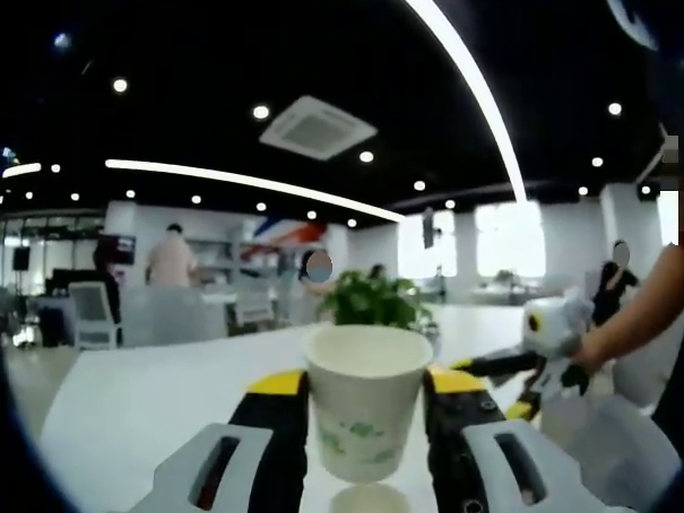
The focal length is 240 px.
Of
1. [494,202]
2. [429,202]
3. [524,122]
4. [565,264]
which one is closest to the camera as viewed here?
[524,122]

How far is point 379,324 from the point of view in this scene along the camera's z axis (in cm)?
75.4

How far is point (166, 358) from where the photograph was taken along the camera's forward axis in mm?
651

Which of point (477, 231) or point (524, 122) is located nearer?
point (524, 122)

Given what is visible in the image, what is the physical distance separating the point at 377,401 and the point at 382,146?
370.3 centimetres

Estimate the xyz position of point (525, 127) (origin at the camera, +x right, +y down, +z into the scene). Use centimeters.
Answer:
(241.9, -181.9, 219.8)

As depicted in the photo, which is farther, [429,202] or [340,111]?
[429,202]

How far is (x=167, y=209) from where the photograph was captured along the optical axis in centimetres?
408.3

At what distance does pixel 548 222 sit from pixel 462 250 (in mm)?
2294

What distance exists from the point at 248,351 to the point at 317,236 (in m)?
5.99

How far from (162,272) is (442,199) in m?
5.24

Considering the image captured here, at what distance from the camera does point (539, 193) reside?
155.65 inches

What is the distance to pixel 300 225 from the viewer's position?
21.074 feet

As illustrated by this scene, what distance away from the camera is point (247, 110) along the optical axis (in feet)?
7.25

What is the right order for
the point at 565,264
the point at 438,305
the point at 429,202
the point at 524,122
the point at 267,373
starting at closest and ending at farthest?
the point at 267,373, the point at 438,305, the point at 524,122, the point at 565,264, the point at 429,202

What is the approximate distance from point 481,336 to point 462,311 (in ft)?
2.33

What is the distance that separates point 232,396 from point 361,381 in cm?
57.0

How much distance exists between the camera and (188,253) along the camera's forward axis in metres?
2.10

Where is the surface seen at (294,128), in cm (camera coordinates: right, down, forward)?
(-49.5, -129.5, 215.8)

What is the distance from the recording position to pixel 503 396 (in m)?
0.39

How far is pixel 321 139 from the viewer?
94.33 inches

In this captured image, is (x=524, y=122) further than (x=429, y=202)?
No

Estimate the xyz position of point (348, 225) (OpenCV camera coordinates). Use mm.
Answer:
(207, -957, 7393)
